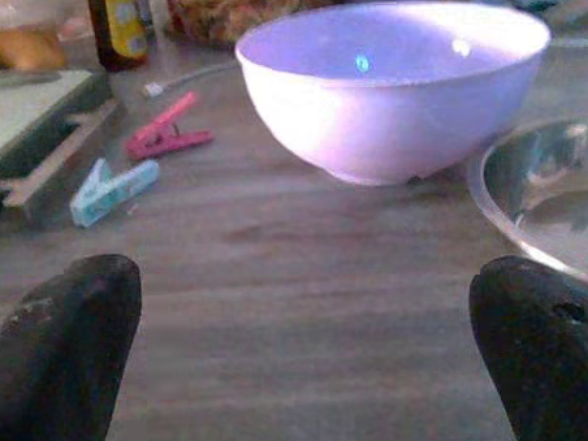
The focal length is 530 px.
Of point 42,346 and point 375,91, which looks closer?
point 42,346

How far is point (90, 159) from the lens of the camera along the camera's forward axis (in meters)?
0.287

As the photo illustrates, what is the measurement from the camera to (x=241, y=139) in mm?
304

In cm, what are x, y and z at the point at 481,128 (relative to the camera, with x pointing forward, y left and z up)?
(21.0, -7.4, 3.6)

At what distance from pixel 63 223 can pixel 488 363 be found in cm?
20.3

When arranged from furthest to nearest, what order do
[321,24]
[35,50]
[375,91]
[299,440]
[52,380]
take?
[35,50] > [321,24] > [375,91] > [299,440] > [52,380]

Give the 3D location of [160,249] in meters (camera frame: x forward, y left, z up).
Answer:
(0.215, 0.055, -0.012)

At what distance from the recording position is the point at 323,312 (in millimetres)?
175

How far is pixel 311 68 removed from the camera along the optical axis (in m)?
0.285

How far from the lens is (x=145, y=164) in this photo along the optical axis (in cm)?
26.3

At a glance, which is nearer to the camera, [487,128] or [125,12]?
[487,128]

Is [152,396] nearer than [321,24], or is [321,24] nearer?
[152,396]

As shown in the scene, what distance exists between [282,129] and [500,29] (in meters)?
0.122

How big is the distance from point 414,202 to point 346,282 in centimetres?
6.1

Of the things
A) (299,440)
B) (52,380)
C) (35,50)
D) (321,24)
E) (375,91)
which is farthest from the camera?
(35,50)

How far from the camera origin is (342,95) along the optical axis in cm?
19.5

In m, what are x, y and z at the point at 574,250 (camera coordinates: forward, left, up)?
(0.193, -0.102, -0.011)

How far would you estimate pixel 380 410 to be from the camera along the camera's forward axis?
5.52 inches

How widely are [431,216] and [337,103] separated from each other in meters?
0.062

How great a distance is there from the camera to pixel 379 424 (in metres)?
0.137

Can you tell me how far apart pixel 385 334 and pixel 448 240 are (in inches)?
2.29

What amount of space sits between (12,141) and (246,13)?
23.8 centimetres

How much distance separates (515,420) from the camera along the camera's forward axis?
3.28 inches
